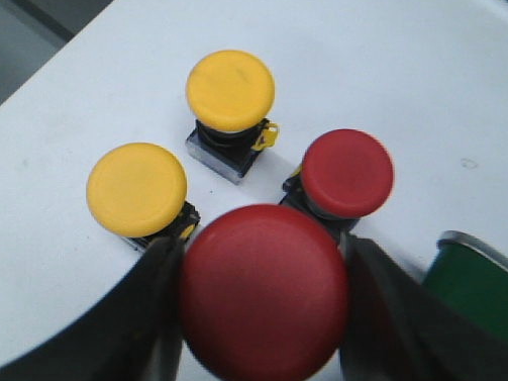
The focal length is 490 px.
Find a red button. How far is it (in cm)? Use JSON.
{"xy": [264, 283], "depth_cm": 10.5}
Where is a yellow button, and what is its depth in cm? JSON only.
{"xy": [230, 84], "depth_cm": 21.1}
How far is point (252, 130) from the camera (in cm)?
24.2
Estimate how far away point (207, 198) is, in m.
0.27
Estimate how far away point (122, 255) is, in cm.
25.7
